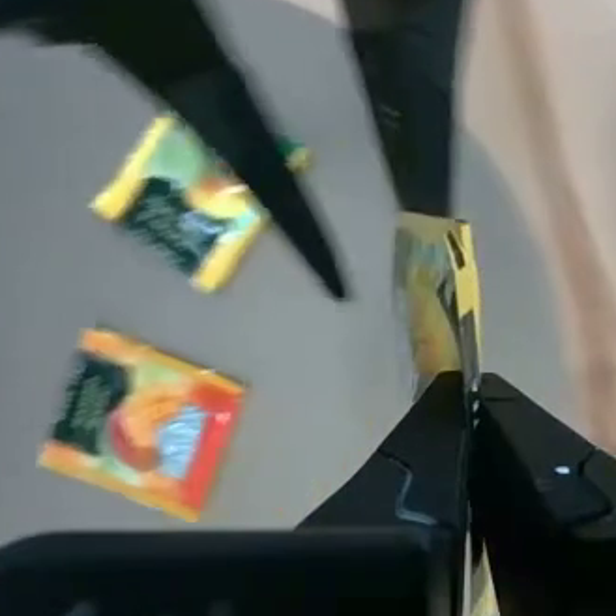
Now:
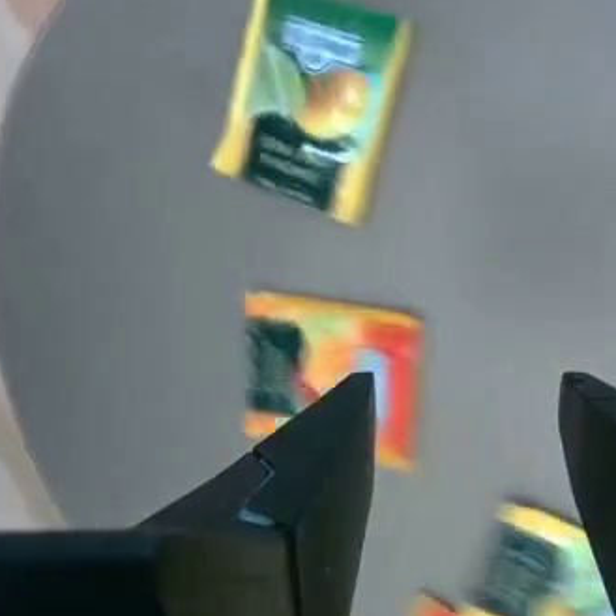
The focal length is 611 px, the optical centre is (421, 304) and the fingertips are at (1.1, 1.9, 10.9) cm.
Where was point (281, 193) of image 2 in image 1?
[151, 249]
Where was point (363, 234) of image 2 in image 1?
[217, 305]
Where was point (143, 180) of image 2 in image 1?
[12, 195]
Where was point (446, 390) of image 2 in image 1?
[251, 456]
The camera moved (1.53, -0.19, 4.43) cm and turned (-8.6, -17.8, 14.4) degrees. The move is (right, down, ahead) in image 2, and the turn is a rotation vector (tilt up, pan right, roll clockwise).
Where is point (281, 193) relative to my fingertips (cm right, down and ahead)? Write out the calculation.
Match in image 1: (151, 249)
Lens distortion: small
Corrected for the turn = (151, 249) rotated by (8.6, 17.8, -14.4) degrees = (336, 206)
Disparity in x = 336 - 281 = 55 px
Pixels from centre = 336 - 421 = -85 px
Depth = (focal length × move right - pixels from centre × move ahead) / disparity = (611 × 1.53 - (-85) × 4.43) / 55 = (934.83 - (-376.55)) / 55 = 1311.38 / 55 = 23.8 cm
Right of the camera = (x - centre x) × depth / focal length = (281 - 421) × 23.8 / 611 = -5.5 cm
Down from the camera = (y - centre y) × depth / focal length = (193 - 304) × 23.8 / 611 = -4.3 cm
From the fingertips = (right, down, depth) - fingertips = (-5.5, -4.3, 23.8) - (1.1, 1.9, 10.9) = (-6.6, -6.2, 12.9) cm
Is that point where the fingertips would close? no
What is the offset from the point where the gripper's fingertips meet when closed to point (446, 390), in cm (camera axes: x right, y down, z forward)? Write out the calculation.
Match in image 1: (251, 456)
Lens distortion: small
Corrected for the turn = (251, 456) rotated by (8.6, 17.8, -14.4) degrees = (475, 371)
Disparity in x = 475 - 446 = 29 px
Pixels from centre = 475 - 421 = 54 px
Depth = (focal length × move right - pixels from centre × move ahead) / disparity = (611 × 1.53 - 54 × 4.43) / 29 = (934.83 - 239.22) / 29 = 695.61 / 29 = 24.0 cm
Right of the camera = (x - centre x) × depth / focal length = (446 - 421) × 24.0 / 611 = 1.0 cm
Down from the camera = (y - centre y) × depth / focal length = (390 - 304) × 24.0 / 611 = 3.4 cm
From the fingertips = (right, down, depth) - fingertips = (1.0, 3.4, 24.0) - (1.1, 1.9, 10.9) = (-0.1, 1.5, 13.1) cm
Is that point where the fingertips would close? no
